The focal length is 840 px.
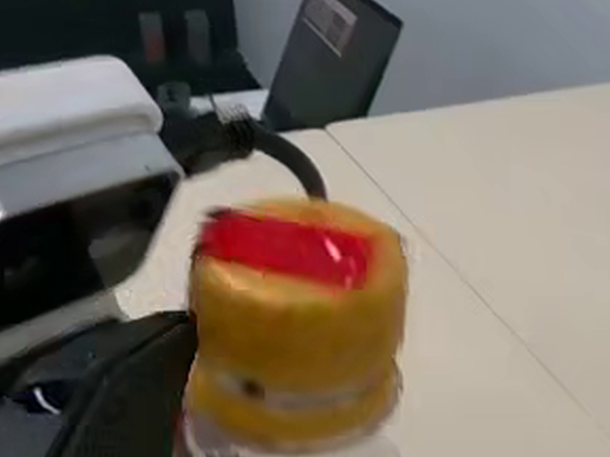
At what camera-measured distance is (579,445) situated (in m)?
0.376

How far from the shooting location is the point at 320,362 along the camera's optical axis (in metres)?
0.108

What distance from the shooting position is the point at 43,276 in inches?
6.30

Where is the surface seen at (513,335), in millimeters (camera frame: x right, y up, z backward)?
(118, -61, -458)

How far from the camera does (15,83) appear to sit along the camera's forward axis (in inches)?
6.15

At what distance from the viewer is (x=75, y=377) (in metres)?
0.078

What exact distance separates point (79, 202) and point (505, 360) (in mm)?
332

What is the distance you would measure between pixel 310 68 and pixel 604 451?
28.77 inches

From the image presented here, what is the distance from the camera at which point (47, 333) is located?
181mm

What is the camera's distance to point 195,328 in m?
0.103

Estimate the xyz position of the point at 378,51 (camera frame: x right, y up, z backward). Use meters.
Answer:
(0.082, 0.193, -0.911)

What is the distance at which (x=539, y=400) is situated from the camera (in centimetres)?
40.6

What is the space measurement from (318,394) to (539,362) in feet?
1.145

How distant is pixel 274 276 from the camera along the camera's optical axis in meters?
0.108

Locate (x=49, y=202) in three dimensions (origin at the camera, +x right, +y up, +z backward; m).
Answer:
(-0.043, 0.004, -0.145)

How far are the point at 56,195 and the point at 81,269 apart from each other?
0.024 metres
